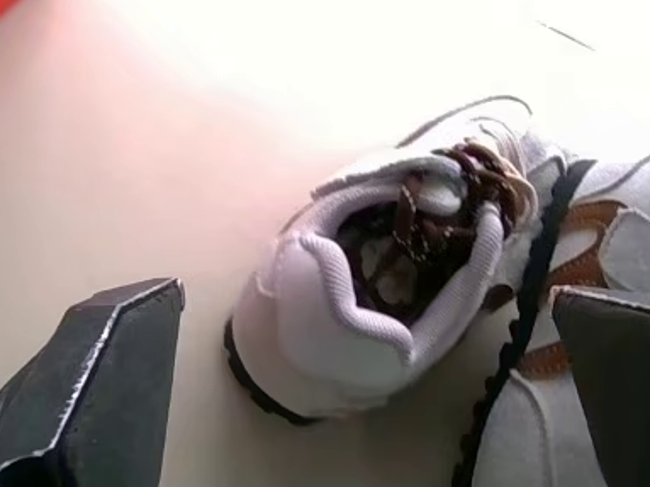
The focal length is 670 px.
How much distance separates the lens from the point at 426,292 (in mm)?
183

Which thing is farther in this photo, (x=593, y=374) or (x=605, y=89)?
(x=605, y=89)

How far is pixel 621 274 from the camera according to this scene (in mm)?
186

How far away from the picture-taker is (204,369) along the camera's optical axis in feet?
0.69

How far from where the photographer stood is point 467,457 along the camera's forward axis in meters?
0.21

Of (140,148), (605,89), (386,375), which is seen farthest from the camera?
(605,89)

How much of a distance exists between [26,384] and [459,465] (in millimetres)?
177

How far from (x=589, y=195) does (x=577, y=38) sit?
0.16 m

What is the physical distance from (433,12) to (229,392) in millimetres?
194

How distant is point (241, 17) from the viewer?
26.9 centimetres

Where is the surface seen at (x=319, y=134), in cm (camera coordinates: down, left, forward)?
(-4.2, 0.2, 26.0)

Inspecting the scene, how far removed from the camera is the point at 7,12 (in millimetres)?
239

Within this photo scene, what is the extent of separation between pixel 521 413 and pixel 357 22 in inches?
6.96

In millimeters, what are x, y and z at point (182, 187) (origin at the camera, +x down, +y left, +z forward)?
(-19, 50, 234)

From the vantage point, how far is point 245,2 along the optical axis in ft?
0.90

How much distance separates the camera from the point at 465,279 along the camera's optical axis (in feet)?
0.57

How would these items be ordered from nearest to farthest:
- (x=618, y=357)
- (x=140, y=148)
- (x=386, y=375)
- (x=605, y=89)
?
(x=618, y=357)
(x=386, y=375)
(x=140, y=148)
(x=605, y=89)

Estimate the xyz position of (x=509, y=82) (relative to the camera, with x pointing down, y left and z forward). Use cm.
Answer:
(-7.2, -8.3, 30.2)

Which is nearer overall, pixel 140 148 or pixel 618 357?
pixel 618 357

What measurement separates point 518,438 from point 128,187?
14.9 cm

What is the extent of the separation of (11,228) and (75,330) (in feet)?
0.52

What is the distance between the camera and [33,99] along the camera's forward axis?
0.23 meters

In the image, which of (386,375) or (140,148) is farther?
(140,148)
